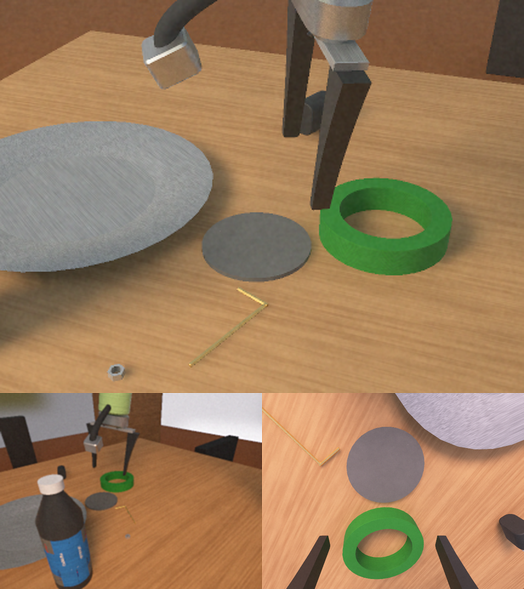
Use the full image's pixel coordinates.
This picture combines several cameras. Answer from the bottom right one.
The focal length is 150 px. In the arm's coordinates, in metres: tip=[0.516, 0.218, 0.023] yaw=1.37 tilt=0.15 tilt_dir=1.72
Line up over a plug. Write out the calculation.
Plug: pixel (513, 529)
Spot straight below the gripper: (374, 495)
Error right in the image ≈ 0.198 m
Error up in the image ≈ -0.058 m
Image right, in the arm's axes = (cos(yaw), sin(yaw)) = (cos(1.37), sin(1.37)) = (0.199, 0.980)
Image up, in the arm's axes = (-sin(yaw), cos(yaw)) = (-0.980, 0.199)
Move = error right * image right + error up * image up = 0.198 * (0.199, 0.980) + (-0.058) * (-0.980, 0.199) = (0.096, 0.182) m
New position = tip + move = (0.516, 0.218) + (0.096, 0.182) = (0.612, 0.400) m
Distance to move = sqrt(0.096^2 + 0.182^2) = 0.206 m
Already lined up (within 0.02 m)? 0.206 >= 0.02, so no
